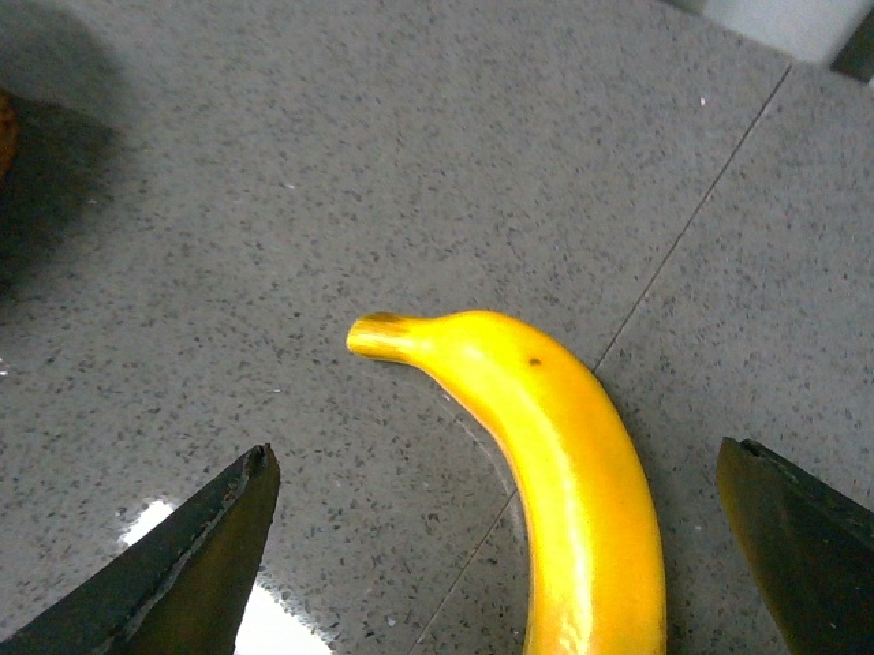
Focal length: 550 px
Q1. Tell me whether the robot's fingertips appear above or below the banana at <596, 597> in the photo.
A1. Above.

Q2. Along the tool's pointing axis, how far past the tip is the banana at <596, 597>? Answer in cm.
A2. 1.1 centimetres.

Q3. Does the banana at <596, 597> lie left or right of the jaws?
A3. Right.

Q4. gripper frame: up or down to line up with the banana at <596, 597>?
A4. Down.

